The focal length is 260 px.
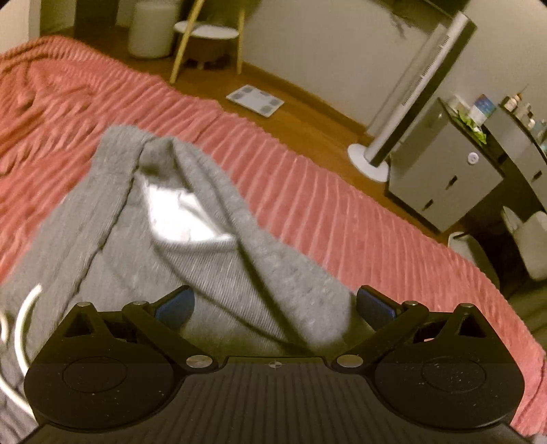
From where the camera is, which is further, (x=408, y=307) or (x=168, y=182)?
(x=168, y=182)

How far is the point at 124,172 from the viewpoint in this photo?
0.141 m

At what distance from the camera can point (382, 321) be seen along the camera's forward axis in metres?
0.099

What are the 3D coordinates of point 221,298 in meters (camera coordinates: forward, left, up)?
(0.124, 0.027, -0.037)

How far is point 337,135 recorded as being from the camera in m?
1.295

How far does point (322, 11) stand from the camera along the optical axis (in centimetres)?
99.5

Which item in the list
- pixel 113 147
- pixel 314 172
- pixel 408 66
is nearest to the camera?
pixel 113 147

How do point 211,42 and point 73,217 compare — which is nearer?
point 73,217

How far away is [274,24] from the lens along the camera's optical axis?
1144 millimetres

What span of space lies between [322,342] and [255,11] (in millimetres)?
1681

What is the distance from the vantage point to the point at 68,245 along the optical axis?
0.106 m

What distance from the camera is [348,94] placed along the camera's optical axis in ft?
4.234

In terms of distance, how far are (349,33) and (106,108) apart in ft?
4.596

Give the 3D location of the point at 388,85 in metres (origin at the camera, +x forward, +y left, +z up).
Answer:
(1.147, -0.634, 0.781)

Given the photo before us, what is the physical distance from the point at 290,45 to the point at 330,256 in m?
1.511

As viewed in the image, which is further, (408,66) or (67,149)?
(408,66)

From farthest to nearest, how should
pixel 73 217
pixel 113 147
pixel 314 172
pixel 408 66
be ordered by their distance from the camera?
pixel 408 66 > pixel 314 172 > pixel 113 147 > pixel 73 217

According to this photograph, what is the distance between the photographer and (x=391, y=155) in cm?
122.2

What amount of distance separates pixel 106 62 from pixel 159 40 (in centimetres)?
137.4

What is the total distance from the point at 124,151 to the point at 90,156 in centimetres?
3.2

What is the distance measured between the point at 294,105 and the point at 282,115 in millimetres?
184

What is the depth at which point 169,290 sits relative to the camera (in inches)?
4.60

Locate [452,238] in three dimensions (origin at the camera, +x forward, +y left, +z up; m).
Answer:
(1.159, -0.996, -0.067)
